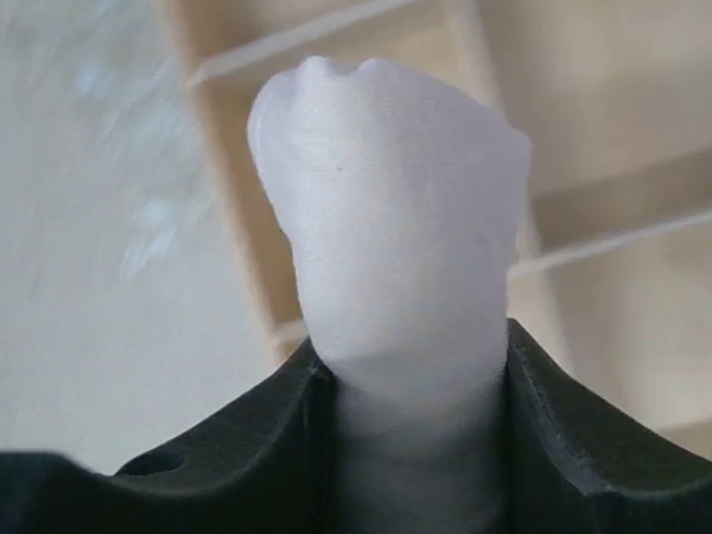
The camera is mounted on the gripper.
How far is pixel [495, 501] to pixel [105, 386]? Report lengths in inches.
Approx. 12 inches.

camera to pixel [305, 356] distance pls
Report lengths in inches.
Approx. 5 inches.

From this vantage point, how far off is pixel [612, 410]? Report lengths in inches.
Approx. 4 inches.

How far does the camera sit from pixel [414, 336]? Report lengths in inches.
Approx. 4 inches.

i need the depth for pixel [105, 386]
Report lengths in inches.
Approx. 14 inches.

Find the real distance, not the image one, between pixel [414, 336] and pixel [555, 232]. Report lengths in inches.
Approx. 8 inches.

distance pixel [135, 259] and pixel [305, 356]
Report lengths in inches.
Approx. 10 inches.

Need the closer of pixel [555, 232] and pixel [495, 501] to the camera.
Pixel [495, 501].

